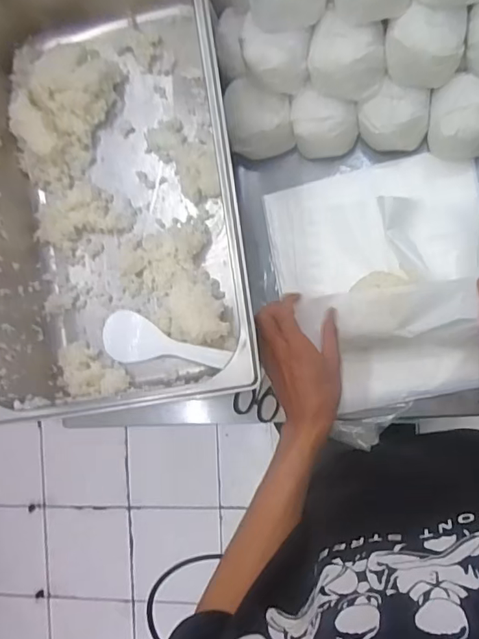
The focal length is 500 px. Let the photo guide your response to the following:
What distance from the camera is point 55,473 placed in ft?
5.423

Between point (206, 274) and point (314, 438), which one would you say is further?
point (206, 274)

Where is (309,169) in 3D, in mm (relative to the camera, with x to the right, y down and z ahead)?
(90, -181, 654)

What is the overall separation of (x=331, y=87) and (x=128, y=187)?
28.8 cm

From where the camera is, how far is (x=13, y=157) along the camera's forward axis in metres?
0.723

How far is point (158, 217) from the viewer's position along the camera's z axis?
2.310ft

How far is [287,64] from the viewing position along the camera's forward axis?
23.11 inches

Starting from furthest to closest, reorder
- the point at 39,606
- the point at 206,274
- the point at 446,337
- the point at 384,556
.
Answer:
the point at 39,606 > the point at 206,274 > the point at 446,337 > the point at 384,556

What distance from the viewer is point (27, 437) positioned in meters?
1.664

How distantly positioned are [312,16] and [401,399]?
42.2cm

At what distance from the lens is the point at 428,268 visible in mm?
583

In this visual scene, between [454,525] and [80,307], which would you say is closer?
[454,525]

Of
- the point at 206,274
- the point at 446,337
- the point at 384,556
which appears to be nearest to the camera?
the point at 384,556

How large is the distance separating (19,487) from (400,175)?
5.107 ft

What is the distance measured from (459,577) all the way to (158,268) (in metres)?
0.514

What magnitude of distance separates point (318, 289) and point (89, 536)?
137.7cm

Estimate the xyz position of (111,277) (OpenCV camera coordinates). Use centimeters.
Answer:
(-16.6, -5.0, 70.9)

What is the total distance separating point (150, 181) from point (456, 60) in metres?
0.387

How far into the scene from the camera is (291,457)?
48.8 centimetres

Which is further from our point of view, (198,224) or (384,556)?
(198,224)

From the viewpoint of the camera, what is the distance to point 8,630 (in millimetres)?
1638

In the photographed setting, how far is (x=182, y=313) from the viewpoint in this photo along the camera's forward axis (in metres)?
0.636

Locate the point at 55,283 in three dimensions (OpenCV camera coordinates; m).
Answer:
(-0.241, -0.042, 0.716)
